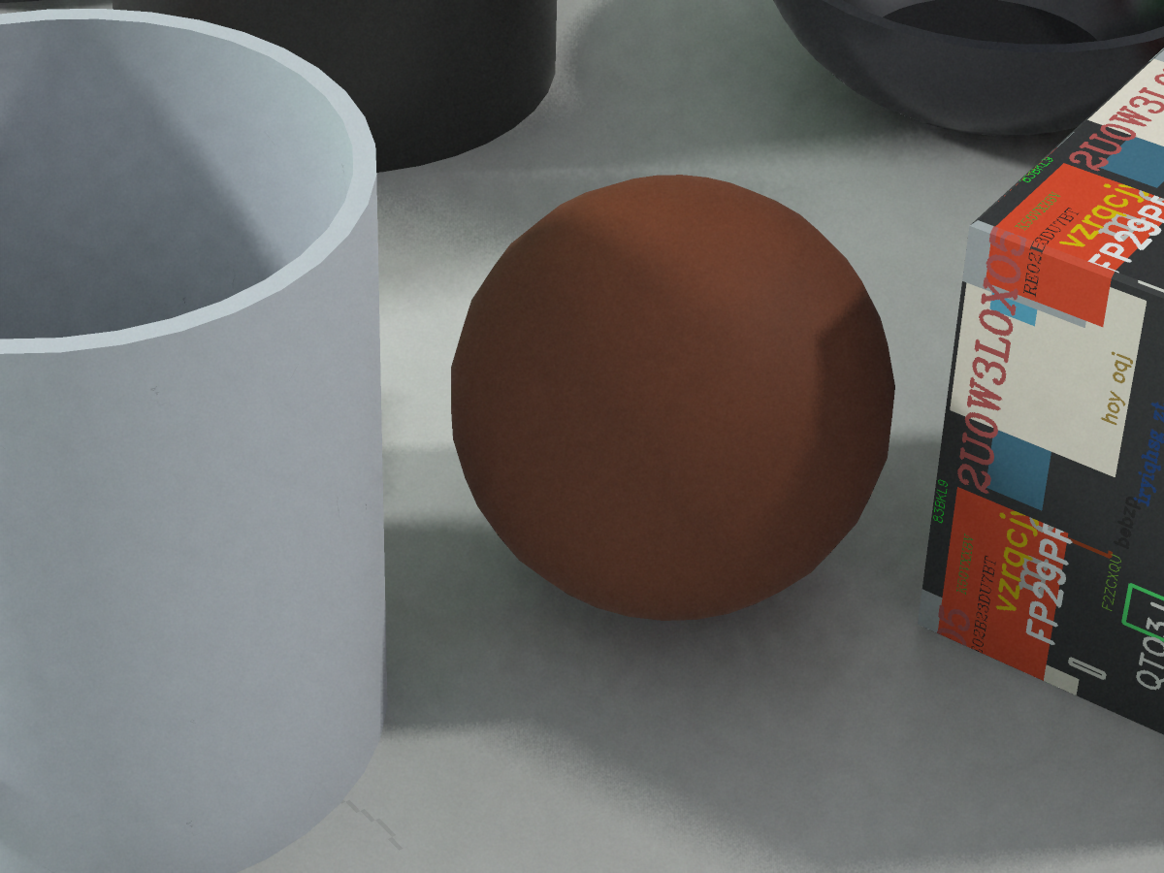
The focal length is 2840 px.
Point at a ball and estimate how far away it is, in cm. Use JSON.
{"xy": [672, 398], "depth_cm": 39.4}
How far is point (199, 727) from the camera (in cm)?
37.4
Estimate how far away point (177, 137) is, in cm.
40.4
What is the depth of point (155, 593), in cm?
35.7
